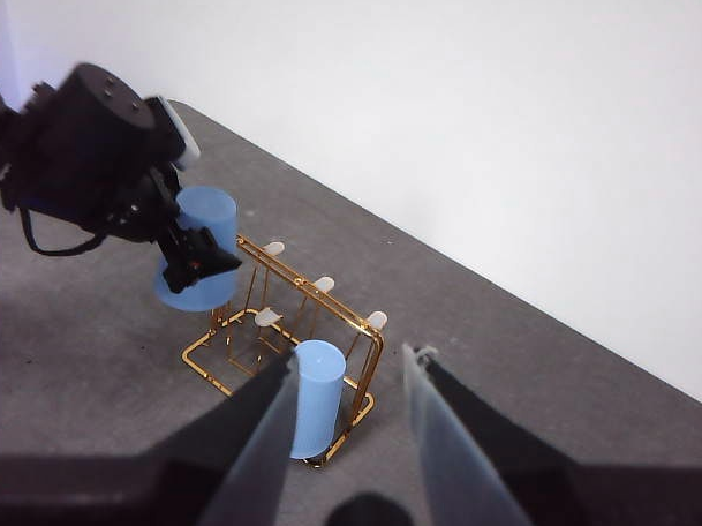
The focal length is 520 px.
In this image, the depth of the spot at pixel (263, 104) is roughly 1.027 m.
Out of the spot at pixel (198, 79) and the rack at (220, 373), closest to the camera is the rack at (220, 373).
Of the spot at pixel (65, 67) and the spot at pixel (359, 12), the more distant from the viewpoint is the spot at pixel (65, 67).
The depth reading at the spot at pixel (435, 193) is 0.920 m.
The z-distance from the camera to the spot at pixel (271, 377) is 0.109 m.
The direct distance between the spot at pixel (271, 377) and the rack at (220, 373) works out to 0.573 m.
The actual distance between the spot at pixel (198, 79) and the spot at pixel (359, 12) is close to 0.403 m.
